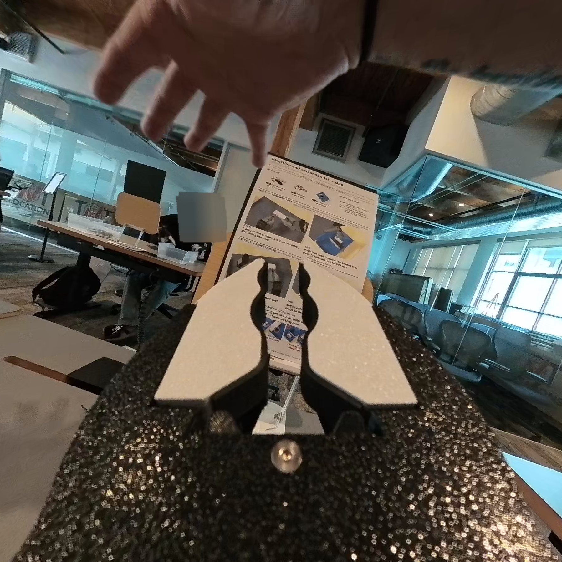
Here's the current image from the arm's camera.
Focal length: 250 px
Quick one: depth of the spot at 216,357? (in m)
approx. 0.075m
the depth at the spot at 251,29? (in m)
approx. 0.124m
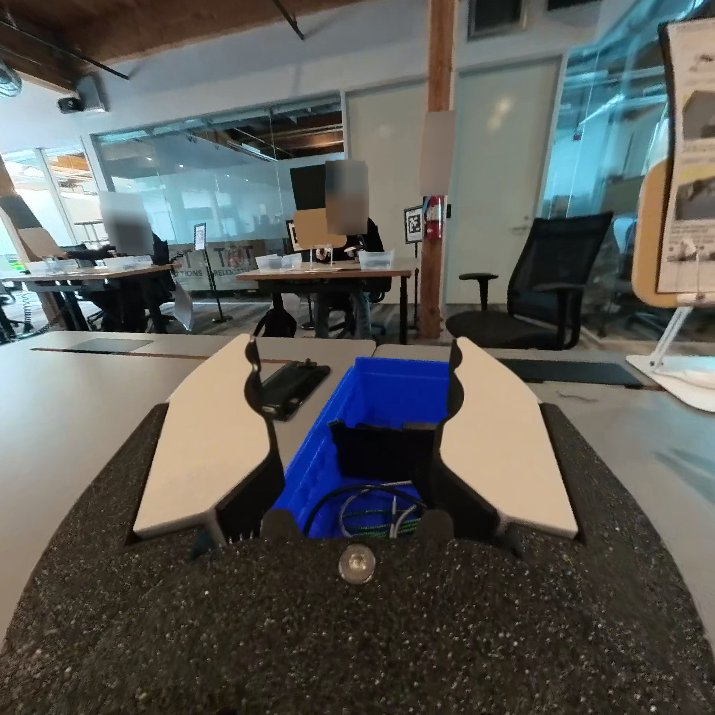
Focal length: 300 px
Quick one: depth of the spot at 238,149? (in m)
approx. 4.001m
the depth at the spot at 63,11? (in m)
approx. 3.401m
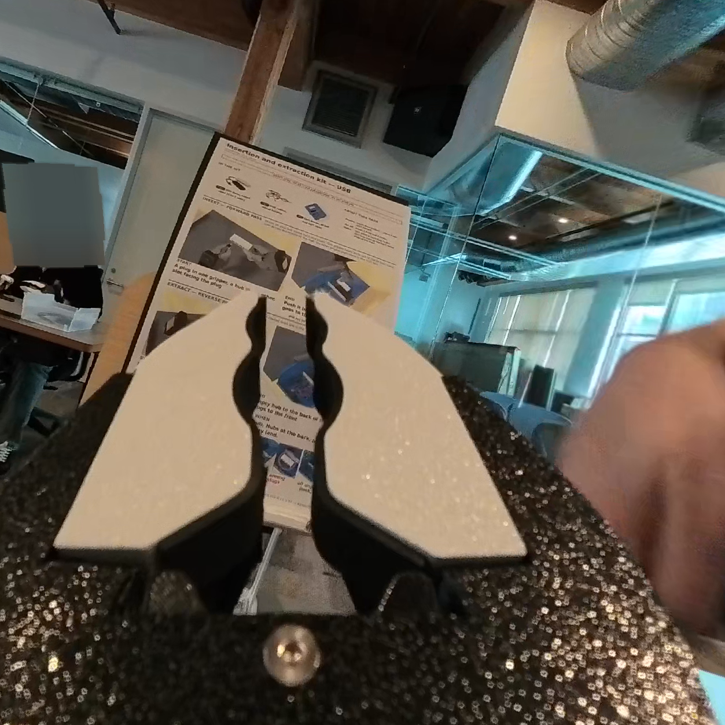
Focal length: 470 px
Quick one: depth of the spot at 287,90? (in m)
approx. 3.683m
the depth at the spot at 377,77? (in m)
approx. 3.788m
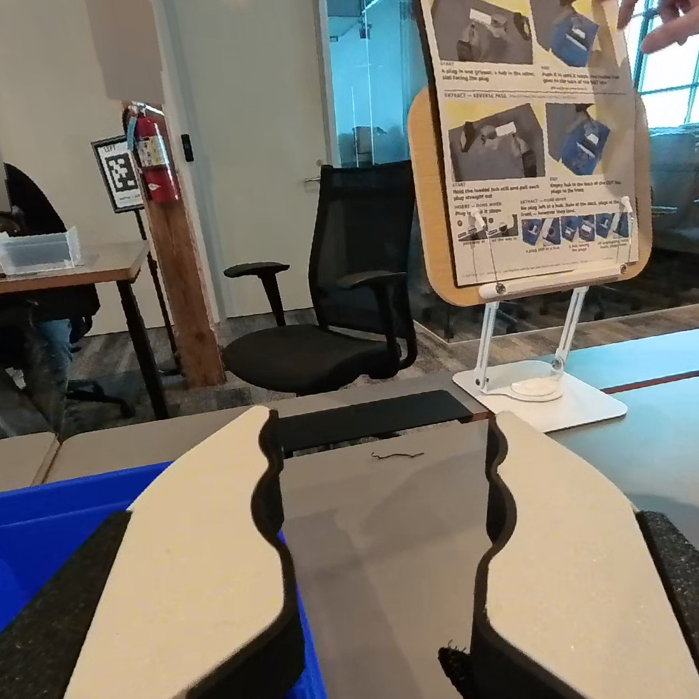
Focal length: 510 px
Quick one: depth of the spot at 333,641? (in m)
approx. 0.338m
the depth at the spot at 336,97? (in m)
approx. 3.950m
